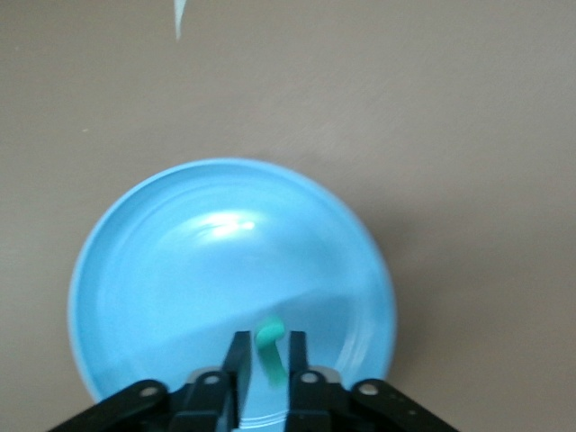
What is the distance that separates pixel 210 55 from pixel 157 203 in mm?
103

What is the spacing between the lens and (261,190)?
216mm

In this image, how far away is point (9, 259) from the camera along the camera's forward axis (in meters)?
0.244

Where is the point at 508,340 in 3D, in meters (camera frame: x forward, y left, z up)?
(0.232, -0.146, -0.081)

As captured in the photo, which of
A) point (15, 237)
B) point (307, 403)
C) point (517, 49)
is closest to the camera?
point (307, 403)

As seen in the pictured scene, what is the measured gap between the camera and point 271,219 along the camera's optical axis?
224 millimetres

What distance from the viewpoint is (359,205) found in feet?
0.757

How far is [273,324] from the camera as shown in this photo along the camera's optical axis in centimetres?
15.6

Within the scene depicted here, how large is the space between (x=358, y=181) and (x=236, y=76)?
10.6 cm

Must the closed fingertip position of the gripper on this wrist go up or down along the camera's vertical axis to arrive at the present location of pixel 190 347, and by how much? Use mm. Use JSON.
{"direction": "down", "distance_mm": 24}

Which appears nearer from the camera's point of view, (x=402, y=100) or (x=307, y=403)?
(x=307, y=403)

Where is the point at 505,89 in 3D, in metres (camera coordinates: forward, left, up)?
(0.222, -0.138, 0.084)

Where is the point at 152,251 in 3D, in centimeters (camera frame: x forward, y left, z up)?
(23.0, 9.2, -2.1)

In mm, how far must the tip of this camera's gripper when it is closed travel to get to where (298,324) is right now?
68

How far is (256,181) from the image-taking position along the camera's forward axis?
0.698 ft

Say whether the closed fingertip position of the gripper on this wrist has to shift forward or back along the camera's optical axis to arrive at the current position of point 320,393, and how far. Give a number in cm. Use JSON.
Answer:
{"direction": "back", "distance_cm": 5.4}

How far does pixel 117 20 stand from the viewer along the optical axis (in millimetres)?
229

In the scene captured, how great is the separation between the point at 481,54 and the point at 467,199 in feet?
0.304

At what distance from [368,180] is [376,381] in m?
0.143

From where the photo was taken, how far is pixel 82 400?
248mm

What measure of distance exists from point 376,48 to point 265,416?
0.254 metres

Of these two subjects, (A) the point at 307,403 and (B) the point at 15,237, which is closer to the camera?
(A) the point at 307,403

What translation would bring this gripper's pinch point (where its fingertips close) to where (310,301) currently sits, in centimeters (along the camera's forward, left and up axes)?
(6.4, -2.3, 0.9)

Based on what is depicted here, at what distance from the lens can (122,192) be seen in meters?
0.238

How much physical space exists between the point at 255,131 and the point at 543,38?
0.629 ft

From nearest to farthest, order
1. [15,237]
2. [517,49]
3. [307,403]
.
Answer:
[307,403], [517,49], [15,237]

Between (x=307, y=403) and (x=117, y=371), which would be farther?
(x=117, y=371)
